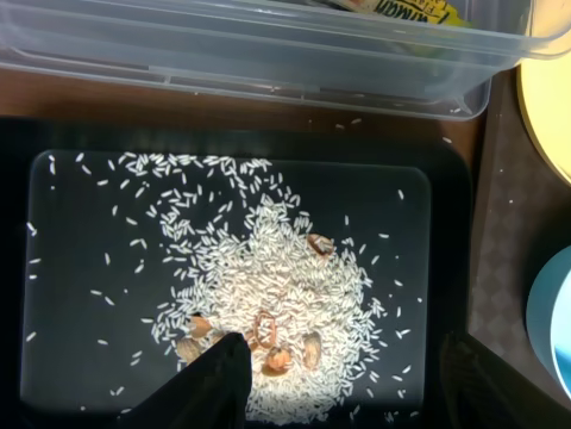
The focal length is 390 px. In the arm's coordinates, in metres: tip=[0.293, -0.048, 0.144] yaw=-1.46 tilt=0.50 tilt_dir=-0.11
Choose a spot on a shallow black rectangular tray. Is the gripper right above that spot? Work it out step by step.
Shallow black rectangular tray: at (1, 144)
Going straight down, the gripper lands at: (311, 277)
Error right in the picture ≈ -0.169 m
Error up in the picture ≈ 0.073 m
Picture right, in the arm's axes = (cos(yaw), sin(yaw)) = (cos(-1.46), sin(-1.46)) = (0.111, -0.994)
Picture up, in the arm's axes = (-sin(yaw), cos(yaw)) = (0.994, 0.111)
Move = error right * picture right + error up * picture up = -0.169 * (0.111, -0.994) + 0.073 * (0.994, 0.111) = (0.054, 0.176) m
New position = tip + move = (0.293, -0.048) + (0.054, 0.176) = (0.347, 0.128) m
Distance to move = sqrt(0.054^2 + 0.176^2) = 0.184 m
Lined up (within 0.02 m)? 0.184 >= 0.02, so no
